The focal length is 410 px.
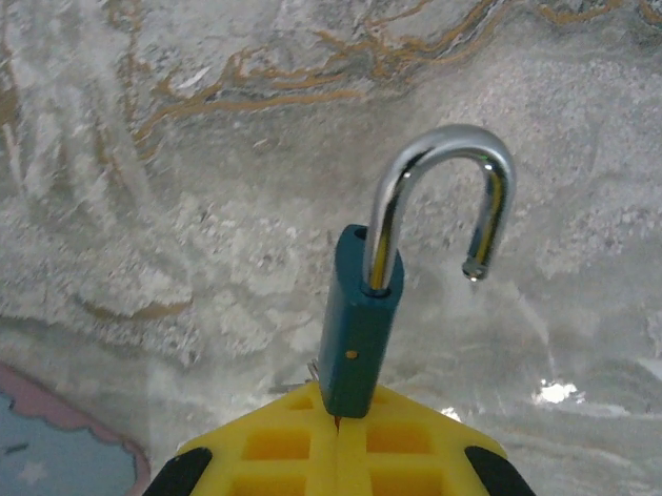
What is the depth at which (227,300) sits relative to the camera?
4.73 inches

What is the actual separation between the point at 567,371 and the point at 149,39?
0.146 meters

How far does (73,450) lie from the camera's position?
12.7 cm

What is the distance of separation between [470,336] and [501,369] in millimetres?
12

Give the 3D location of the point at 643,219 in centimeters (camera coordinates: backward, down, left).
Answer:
(-9.9, -0.7, -7.7)

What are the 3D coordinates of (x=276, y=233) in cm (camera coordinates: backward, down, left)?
(-11.5, -0.4, 1.5)

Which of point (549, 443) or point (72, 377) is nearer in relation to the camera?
point (549, 443)

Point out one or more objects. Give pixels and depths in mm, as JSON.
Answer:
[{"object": "padlock", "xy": [358, 312], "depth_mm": 59}]

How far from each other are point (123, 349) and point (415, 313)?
0.296 ft

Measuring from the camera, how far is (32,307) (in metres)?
0.132

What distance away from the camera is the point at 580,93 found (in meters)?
0.099

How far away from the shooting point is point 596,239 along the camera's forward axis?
10.2cm

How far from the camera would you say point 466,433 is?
67 mm

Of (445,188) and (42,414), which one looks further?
(42,414)

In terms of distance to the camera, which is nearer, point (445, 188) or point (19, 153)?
point (445, 188)

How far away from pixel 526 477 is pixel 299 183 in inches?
4.01

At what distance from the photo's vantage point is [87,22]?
118 mm

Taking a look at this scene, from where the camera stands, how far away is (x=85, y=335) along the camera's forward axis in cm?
13.0
